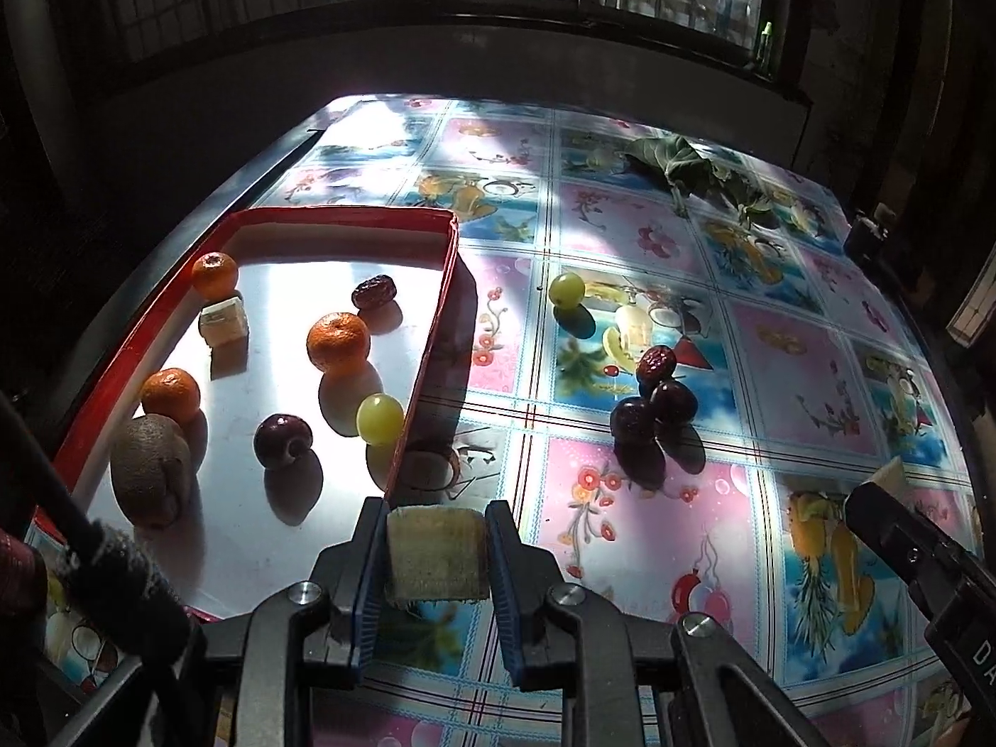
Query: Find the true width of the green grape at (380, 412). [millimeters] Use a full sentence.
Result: The span of the green grape at (380, 412) from edge to edge is 23 mm.
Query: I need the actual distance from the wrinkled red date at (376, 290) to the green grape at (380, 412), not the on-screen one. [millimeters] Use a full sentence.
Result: A string stretched from the wrinkled red date at (376, 290) to the green grape at (380, 412) would measure 97 mm.
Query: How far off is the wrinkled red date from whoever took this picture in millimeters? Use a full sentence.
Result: The distance between the camera and the wrinkled red date comes out to 269 mm.
